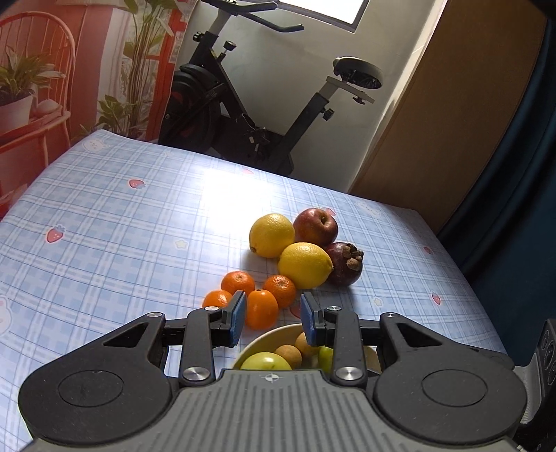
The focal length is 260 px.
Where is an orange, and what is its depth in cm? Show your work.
Location: (280, 286)
Opposite edges: (270, 276), (292, 302)
Size in pixels = sqrt((292 - 270)**2 + (302 - 276)**2) = 34 px
Actual size ~ 3.9 cm
Distance = focal length * actual size / size in pixels = 260 * 3.9 / 34 = 29.8 cm
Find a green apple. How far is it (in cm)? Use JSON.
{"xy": [265, 360], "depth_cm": 19.5}
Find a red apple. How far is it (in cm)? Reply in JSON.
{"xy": [315, 226], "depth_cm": 35.3}
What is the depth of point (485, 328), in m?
0.40
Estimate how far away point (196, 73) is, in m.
0.96
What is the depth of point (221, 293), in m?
0.25
